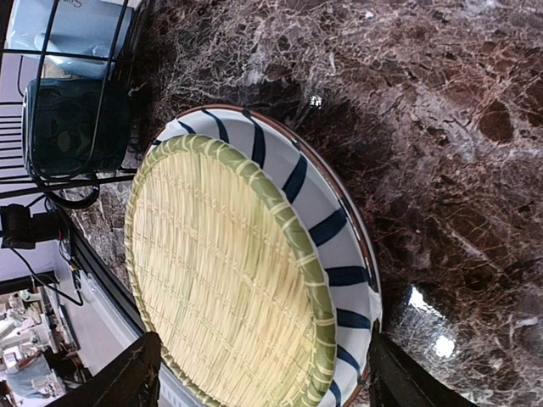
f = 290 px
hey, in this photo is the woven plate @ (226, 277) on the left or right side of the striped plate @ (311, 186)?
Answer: left
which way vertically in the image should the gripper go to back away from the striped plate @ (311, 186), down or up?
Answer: down
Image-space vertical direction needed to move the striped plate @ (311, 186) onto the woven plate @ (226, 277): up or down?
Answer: down
